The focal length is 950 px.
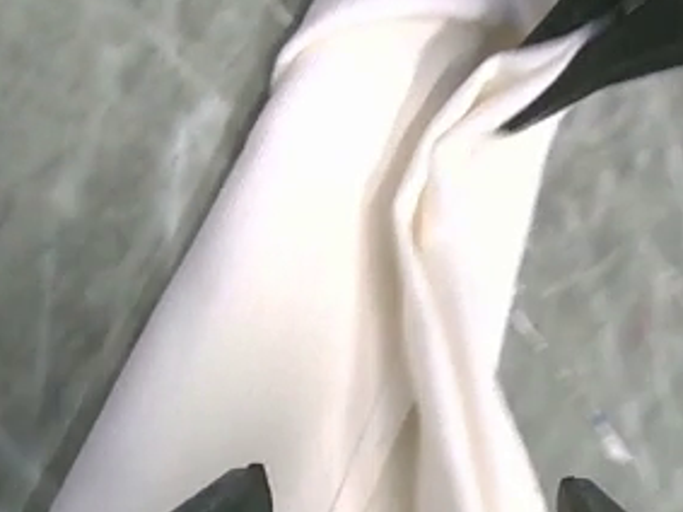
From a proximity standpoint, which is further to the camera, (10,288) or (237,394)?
(237,394)

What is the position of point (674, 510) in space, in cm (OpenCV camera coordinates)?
(13.6, 10.4, 36.6)

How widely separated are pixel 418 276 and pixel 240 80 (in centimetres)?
6.8

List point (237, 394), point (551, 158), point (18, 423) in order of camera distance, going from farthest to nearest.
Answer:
point (551, 158) → point (237, 394) → point (18, 423)

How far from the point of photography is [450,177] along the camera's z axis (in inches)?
10.40

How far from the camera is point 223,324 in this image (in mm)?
229

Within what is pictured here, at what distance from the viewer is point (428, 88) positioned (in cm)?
26.7

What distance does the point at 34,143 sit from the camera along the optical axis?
21.7 centimetres

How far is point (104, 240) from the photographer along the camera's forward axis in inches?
8.82

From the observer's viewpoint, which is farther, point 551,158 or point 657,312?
point 657,312

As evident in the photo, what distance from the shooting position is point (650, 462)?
35.9 cm

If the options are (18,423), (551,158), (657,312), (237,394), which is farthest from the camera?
(657,312)

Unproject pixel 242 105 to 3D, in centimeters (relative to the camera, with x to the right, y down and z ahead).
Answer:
(-2.4, -3.8, 25.3)

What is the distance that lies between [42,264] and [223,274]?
4.0 cm

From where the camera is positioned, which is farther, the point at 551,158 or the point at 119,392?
the point at 551,158

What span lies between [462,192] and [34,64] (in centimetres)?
11.5

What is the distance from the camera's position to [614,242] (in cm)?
35.5

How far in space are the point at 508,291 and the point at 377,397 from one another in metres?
0.06

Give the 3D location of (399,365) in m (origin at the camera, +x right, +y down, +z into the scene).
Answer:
(0.016, 0.030, 0.259)

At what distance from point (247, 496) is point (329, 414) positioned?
0.11 metres

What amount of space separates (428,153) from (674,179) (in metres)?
0.17

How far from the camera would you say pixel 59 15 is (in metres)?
0.22

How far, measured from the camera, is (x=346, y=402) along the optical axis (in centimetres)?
24.9
